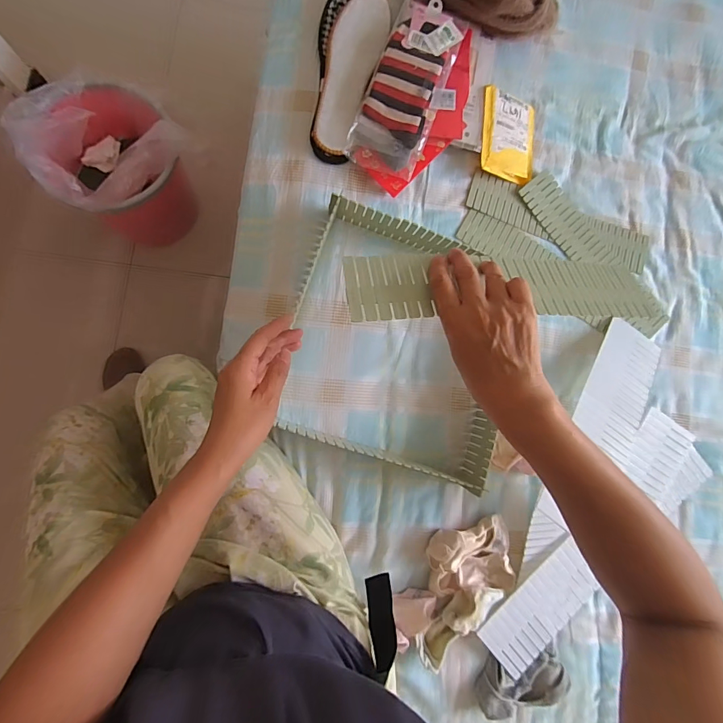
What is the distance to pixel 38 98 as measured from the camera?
2.296ft

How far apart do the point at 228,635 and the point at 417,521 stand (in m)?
0.279

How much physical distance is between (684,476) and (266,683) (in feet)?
2.056

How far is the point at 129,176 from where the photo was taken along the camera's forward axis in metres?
0.706

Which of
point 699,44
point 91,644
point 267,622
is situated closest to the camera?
point 91,644

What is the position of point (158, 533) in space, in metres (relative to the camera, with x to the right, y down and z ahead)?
(-0.151, 0.126, 0.309)

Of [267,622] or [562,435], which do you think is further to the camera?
[267,622]

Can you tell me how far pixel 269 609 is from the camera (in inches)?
16.18

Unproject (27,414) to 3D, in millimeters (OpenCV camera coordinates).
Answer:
(-853, 129, 1041)

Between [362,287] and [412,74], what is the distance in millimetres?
387

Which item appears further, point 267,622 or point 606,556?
point 267,622

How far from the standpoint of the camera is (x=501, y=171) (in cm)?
58.4

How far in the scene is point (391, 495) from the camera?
0.567m

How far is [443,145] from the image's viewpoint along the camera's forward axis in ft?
1.818

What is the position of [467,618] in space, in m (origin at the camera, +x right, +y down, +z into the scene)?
(0.135, 0.320, 0.523)

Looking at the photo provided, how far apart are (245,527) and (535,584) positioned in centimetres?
40.8

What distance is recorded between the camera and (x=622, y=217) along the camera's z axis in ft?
2.062

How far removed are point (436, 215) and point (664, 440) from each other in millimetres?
475

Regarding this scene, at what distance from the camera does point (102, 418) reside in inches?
22.87

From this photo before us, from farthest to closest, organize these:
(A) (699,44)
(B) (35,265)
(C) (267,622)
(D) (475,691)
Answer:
(B) (35,265) > (A) (699,44) > (D) (475,691) > (C) (267,622)

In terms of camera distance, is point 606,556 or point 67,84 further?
point 67,84

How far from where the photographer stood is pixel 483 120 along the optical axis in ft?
1.850

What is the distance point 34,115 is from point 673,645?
1.085m
